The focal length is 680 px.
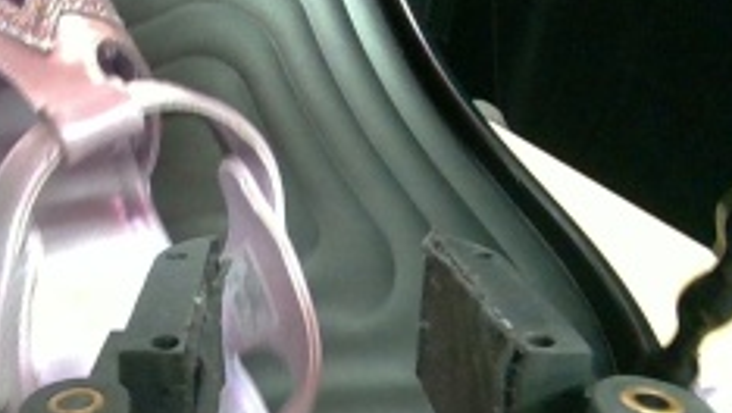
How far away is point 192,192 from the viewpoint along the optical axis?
21.5cm

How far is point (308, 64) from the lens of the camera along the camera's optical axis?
0.252 meters

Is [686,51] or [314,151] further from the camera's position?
[686,51]

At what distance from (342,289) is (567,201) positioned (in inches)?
9.74

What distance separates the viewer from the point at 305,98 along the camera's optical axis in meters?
0.244

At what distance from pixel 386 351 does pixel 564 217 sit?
8.1cm

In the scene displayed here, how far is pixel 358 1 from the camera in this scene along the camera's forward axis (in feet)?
0.899

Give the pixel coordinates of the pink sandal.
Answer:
(45, 208)

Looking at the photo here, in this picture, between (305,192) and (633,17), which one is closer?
(305,192)

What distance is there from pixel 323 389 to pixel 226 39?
0.131 metres

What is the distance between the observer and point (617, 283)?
0.231 meters

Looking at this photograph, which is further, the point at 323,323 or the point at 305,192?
the point at 305,192

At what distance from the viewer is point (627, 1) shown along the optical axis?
118.2 cm

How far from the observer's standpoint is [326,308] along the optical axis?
0.205 m

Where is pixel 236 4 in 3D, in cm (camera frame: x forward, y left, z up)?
(25.2, 4.9, 7.5)

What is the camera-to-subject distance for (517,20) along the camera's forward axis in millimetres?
1367

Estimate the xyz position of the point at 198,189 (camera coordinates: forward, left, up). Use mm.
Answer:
(216, 55, 6)

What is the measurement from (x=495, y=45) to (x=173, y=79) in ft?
4.175
